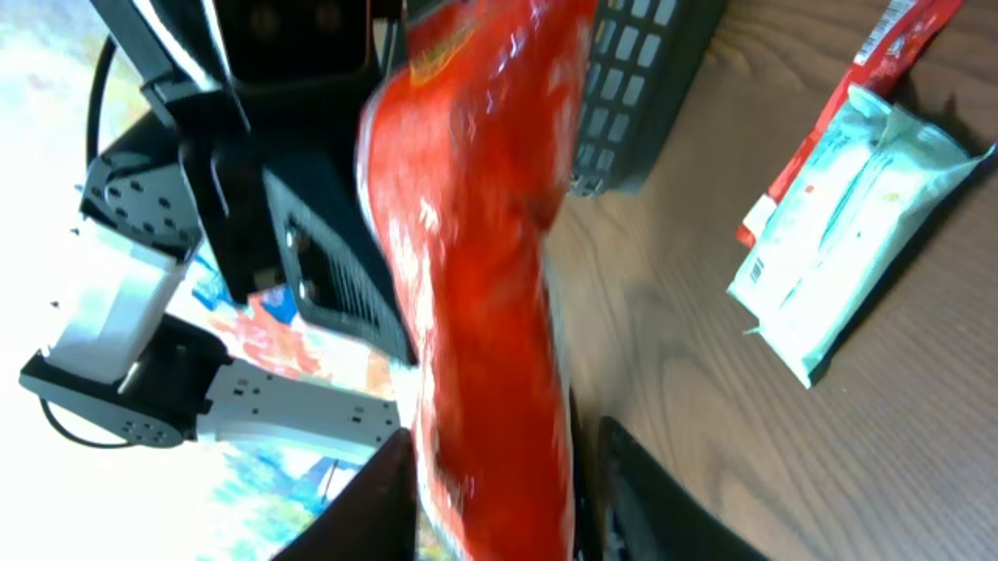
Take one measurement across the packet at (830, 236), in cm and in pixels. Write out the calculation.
True size ~ 12.4 cm
Opposite edges: (758, 330), (919, 121)
Size in pixels = sqrt((919 - 758)**2 + (330 - 121)**2) = 264 px
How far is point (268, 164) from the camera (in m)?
0.153
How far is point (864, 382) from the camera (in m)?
0.231
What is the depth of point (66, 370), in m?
0.365
